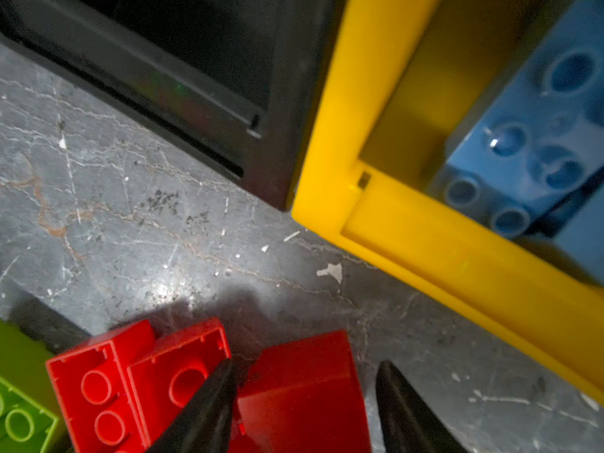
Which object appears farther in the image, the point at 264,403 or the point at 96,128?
the point at 96,128

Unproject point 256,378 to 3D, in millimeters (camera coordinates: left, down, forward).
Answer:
(16, 50, 90)

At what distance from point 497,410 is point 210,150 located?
0.476ft

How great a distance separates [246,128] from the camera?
0.064 m

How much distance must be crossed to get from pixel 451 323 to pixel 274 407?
7.5 cm

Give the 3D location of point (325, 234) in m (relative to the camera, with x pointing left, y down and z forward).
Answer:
(-0.007, 0.002, 0.075)

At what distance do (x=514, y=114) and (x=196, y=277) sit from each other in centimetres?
12.6

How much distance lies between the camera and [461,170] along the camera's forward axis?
0.074 metres

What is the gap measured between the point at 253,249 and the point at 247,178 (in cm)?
4.6

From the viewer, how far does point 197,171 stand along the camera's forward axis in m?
0.114

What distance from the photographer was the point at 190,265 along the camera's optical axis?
117mm

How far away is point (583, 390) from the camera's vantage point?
69 millimetres

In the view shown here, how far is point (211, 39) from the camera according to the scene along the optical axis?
0.346 feet

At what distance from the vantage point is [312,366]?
0.088 metres

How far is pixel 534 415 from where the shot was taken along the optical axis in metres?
0.101

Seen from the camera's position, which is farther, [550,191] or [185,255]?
[185,255]

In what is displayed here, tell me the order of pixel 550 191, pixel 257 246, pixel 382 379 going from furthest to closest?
pixel 257 246 > pixel 382 379 > pixel 550 191

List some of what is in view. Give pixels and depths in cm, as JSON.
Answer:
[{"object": "red brick", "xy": [305, 392], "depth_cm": 8.0}]
